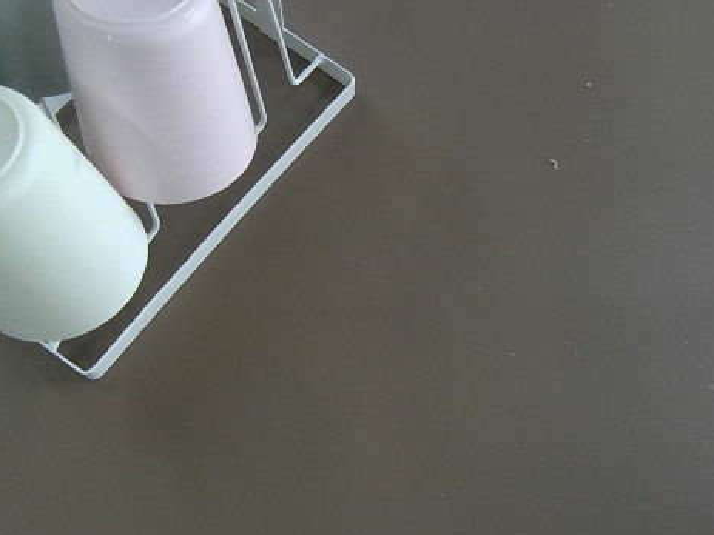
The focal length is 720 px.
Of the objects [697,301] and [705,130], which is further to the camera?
[705,130]

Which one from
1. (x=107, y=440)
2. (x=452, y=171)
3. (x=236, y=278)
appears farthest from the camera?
(x=452, y=171)

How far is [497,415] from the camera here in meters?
0.377

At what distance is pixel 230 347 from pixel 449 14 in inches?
10.16

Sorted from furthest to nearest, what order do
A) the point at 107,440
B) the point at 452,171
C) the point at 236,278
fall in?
the point at 452,171, the point at 236,278, the point at 107,440

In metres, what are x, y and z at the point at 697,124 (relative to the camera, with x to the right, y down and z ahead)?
(0.215, -0.091, 0.447)

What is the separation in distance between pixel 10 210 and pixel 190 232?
167mm

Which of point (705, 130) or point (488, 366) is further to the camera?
point (705, 130)

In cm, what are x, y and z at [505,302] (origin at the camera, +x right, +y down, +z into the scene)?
(8.3, 2.0, 40.0)

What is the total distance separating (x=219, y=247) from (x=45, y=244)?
6.04 inches

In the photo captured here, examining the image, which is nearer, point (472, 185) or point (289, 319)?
point (289, 319)

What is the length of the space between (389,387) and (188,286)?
0.123 m

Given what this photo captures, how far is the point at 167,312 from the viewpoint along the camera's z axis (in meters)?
0.393

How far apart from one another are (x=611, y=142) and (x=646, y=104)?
3.9 cm

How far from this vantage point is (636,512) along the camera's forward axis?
0.360 metres

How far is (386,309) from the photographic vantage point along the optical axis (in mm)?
397

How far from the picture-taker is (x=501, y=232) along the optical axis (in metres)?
0.416

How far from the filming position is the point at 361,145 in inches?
17.10

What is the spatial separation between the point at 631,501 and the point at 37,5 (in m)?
0.361

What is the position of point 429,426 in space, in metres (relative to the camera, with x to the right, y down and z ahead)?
(0.038, 0.084, 0.374)

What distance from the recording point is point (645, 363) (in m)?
0.390

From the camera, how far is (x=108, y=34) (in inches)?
10.31

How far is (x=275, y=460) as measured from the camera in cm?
36.6
